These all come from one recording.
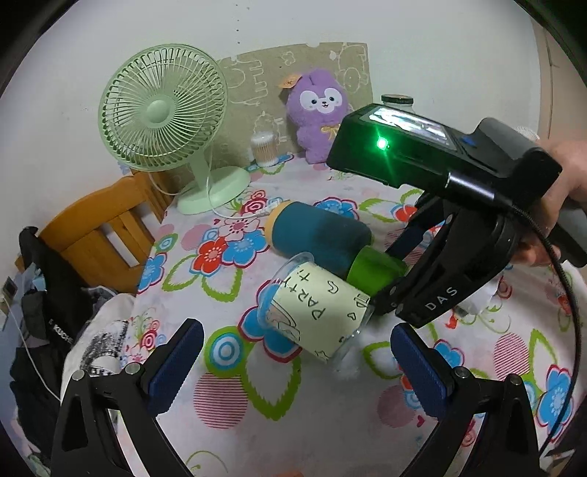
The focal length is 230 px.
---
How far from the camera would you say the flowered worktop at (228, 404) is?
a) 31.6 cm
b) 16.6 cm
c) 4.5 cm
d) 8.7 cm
b
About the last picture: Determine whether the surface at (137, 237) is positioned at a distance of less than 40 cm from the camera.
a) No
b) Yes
a
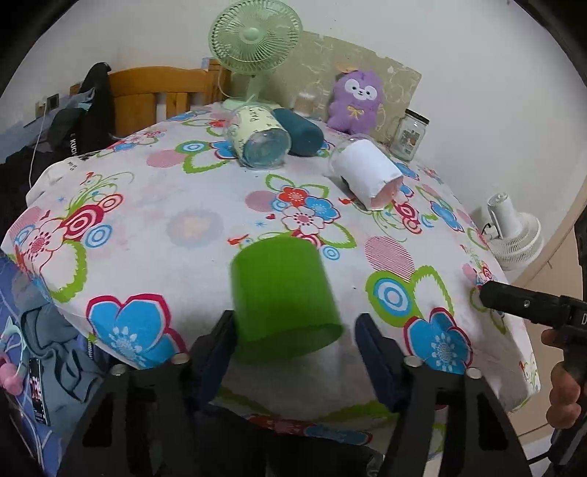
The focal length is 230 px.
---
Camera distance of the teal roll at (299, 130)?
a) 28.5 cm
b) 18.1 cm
a
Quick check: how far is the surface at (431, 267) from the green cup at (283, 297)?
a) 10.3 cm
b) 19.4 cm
b
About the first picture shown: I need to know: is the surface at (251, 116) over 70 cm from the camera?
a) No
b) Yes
a
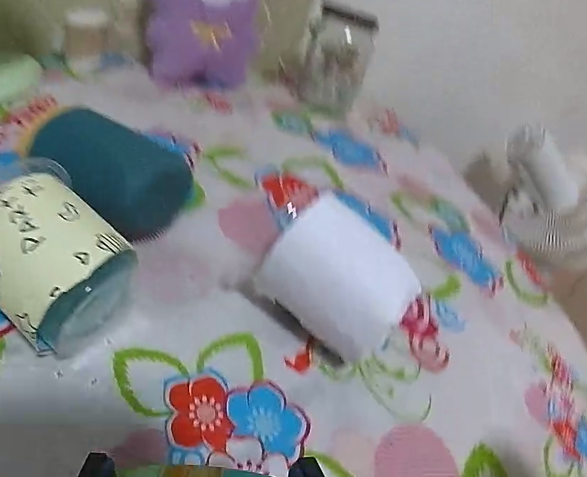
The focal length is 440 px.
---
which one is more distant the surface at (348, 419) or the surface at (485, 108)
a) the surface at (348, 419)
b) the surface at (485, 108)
b
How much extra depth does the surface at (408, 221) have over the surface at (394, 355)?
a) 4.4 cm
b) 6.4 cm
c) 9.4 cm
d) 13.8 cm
d
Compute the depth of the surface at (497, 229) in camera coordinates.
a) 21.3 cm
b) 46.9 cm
b
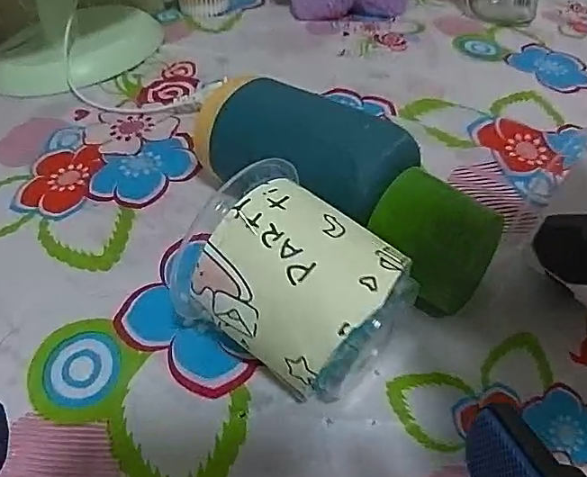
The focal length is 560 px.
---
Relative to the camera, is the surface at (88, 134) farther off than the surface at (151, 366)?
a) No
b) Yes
b
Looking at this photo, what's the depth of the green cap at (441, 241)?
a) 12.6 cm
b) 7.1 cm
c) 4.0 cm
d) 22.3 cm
d
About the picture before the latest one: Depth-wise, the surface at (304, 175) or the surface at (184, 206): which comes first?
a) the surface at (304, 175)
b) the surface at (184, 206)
b
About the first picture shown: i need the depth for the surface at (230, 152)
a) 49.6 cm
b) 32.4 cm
a
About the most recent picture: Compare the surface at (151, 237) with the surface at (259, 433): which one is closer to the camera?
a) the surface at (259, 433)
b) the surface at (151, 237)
a
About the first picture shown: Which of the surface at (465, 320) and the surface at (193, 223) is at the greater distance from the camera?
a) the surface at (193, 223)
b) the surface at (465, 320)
a
